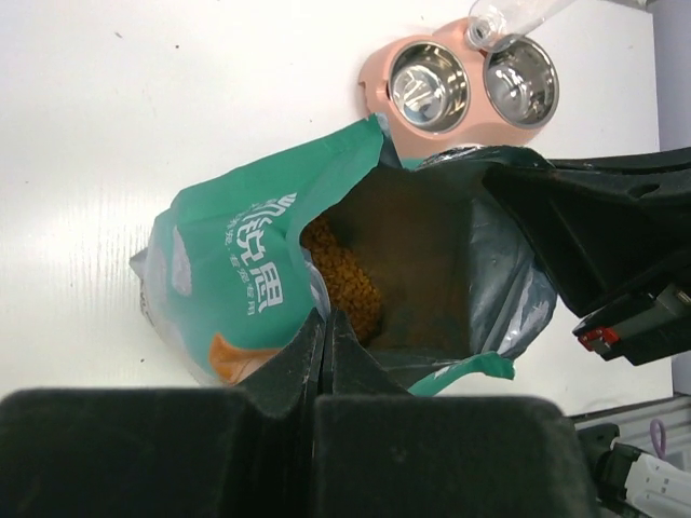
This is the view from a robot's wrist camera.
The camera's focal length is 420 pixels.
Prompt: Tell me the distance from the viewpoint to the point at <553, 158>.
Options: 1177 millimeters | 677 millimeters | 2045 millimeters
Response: 677 millimeters

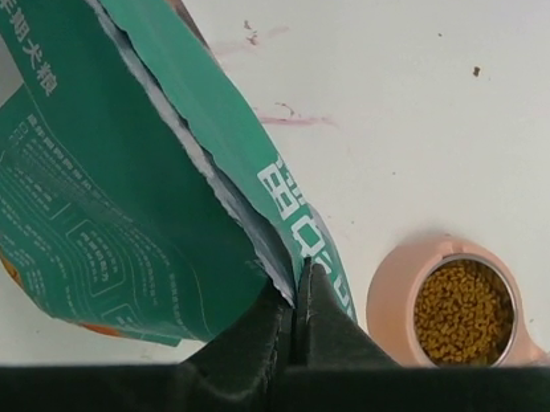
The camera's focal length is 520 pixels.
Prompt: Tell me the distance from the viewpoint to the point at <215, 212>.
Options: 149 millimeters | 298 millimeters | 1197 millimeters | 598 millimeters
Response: 149 millimeters

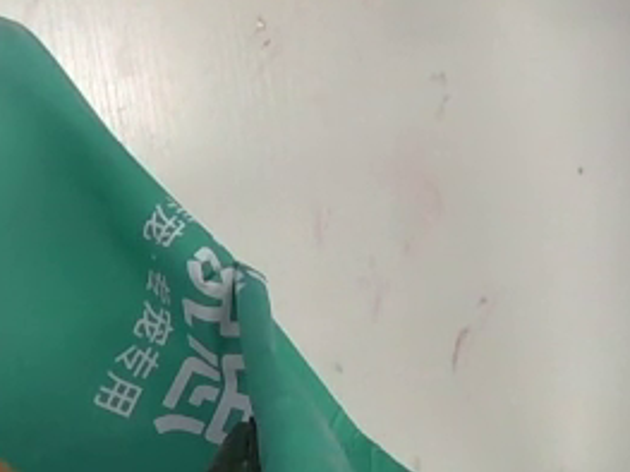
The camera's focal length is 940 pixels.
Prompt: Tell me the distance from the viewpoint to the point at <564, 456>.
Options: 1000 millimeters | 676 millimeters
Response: 676 millimeters

